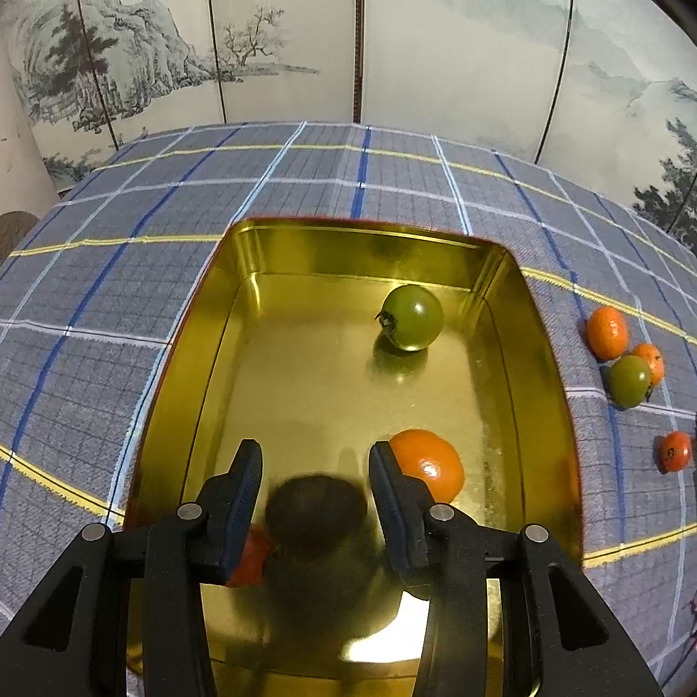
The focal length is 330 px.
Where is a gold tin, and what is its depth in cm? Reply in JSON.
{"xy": [312, 247], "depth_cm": 19.9}
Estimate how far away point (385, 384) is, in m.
0.179
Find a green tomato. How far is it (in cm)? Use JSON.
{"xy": [412, 318], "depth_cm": 16.6}
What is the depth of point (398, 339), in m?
0.173
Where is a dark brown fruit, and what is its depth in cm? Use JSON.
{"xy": [315, 515], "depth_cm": 14.3}
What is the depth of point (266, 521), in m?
0.141
